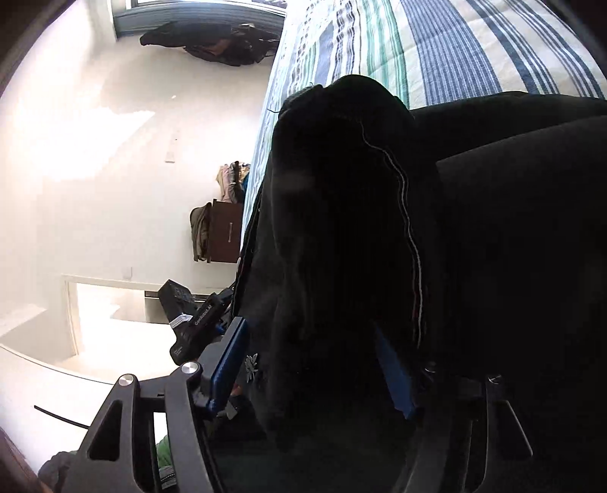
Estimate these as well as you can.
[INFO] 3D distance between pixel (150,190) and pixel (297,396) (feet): 6.9
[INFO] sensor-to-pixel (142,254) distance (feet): 5.3
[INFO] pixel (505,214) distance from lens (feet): 0.2
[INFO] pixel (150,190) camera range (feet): 5.3
